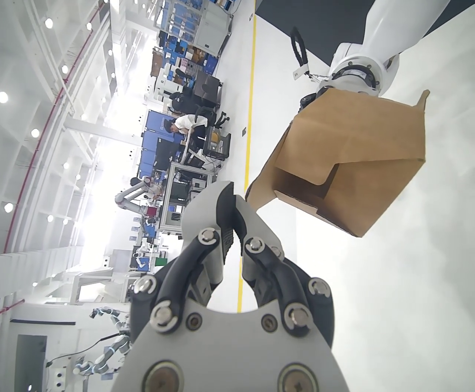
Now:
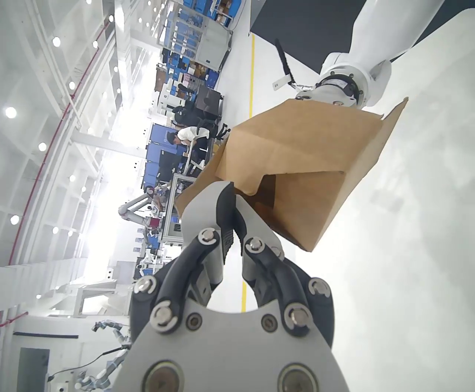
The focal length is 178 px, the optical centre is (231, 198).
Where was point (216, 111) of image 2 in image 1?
[214, 98]
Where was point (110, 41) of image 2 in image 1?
[105, 22]
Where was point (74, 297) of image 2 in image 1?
[70, 285]
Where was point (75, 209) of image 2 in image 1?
[70, 197]
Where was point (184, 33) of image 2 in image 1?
[183, 15]
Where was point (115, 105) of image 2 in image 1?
[109, 90]
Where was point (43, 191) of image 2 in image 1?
[37, 179]
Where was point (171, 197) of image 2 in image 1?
[168, 186]
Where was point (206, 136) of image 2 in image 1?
[204, 124]
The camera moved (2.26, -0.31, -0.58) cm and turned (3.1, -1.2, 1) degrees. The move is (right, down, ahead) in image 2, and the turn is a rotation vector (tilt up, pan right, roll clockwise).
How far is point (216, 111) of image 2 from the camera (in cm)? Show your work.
Match in image 1: (214, 98)
Lens distortion: small
Corrected for the turn = (214, 98) rotated by (-3.1, 1.2, -1) degrees = (217, 111)
Shift in x = 217 − 216 = 1 px, too small to triangulate
Depth by eye ≈ 426.3 cm
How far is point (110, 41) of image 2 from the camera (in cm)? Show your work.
Match in image 1: (105, 22)
Lens distortion: too large to triangulate
Depth by eye ≈ 693.3 cm
